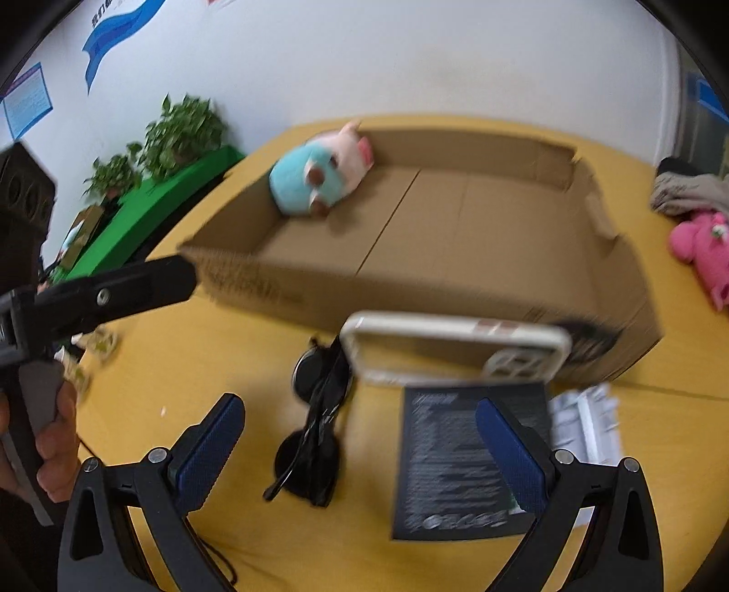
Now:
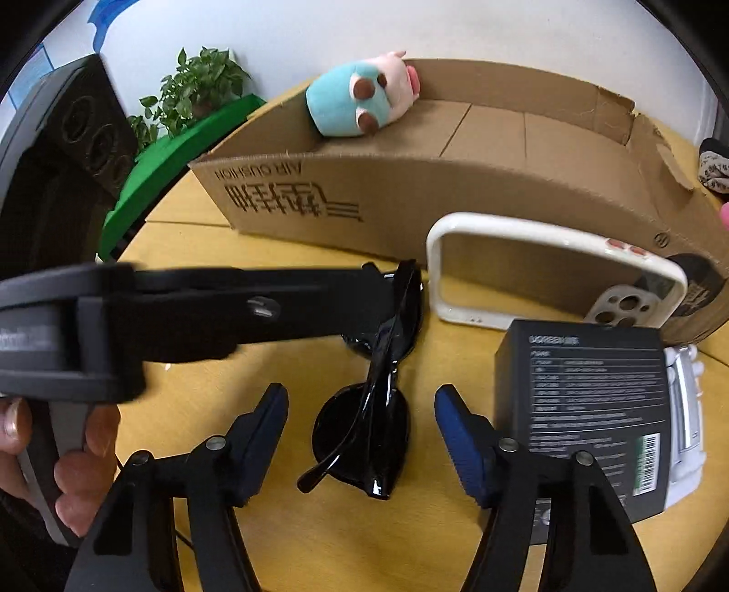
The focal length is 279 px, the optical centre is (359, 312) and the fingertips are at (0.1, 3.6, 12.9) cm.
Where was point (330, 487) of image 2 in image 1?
[287, 500]
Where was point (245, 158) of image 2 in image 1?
[218, 253]
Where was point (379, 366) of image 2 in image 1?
[316, 416]
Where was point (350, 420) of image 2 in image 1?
[296, 449]
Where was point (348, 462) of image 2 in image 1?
[297, 482]
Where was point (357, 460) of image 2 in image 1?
[303, 481]
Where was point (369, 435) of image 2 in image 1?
[310, 462]
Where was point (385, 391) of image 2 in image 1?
[318, 430]
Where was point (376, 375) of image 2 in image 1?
[313, 419]
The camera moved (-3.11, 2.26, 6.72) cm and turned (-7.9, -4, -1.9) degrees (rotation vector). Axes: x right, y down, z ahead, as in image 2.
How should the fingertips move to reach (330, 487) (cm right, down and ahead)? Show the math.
Match in image 1: (287, 500)
Lens distortion: too large to triangulate
Depth by eye ≈ 13.6 cm
Right of the camera ≈ -1.7 cm
Down from the camera ≈ 10.0 cm
Offset = (right, down, depth) - fingertips = (-1.7, 10.0, 13.6) - (0.1, 3.6, 12.9) = (-1.8, 6.4, 0.7) cm
If I closed now, would that point be between the fingertips? no
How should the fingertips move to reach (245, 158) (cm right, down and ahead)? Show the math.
Match in image 1: (218, 253)
Lens distortion: too large to triangulate
Depth by eye ≈ 16.6 cm
Right of the camera ≈ -8.2 cm
Down from the camera ≈ -11.1 cm
Offset = (right, down, depth) - fingertips = (-8.2, -11.1, 16.6) - (0.1, 3.6, 12.9) = (-8.3, -14.7, 3.7) cm
If I closed now, would that point be between the fingertips? no
